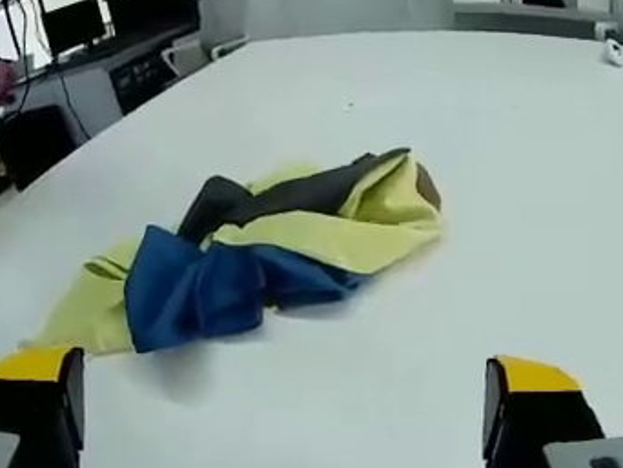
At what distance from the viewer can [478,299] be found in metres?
0.255

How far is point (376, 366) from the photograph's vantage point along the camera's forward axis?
229 mm

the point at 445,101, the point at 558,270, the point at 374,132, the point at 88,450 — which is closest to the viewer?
the point at 88,450

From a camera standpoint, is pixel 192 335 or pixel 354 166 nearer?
pixel 192 335

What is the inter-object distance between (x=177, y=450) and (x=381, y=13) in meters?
1.234

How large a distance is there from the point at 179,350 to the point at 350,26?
1.165 m

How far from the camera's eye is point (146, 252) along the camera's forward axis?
0.274m

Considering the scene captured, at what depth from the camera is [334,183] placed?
0.308 metres

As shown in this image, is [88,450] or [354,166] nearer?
[88,450]

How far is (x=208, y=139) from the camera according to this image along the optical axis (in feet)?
1.764

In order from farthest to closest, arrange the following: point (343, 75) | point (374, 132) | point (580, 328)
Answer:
point (343, 75)
point (374, 132)
point (580, 328)

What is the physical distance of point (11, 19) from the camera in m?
3.470

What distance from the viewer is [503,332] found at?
0.229 metres

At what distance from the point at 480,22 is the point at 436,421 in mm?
2328

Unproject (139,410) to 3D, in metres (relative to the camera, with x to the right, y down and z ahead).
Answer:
(-0.109, 0.121, 0.217)

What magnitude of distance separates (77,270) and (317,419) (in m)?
0.281

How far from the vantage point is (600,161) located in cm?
35.2

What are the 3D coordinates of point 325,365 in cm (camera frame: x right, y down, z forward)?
(1.0, 8.4, 23.6)

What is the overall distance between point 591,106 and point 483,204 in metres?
0.352

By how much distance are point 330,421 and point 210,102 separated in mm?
632

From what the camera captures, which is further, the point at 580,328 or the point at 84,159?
the point at 84,159

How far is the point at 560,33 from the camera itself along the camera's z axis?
1728mm

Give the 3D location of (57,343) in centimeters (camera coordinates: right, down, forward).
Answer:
(-20.5, 9.8, 25.8)
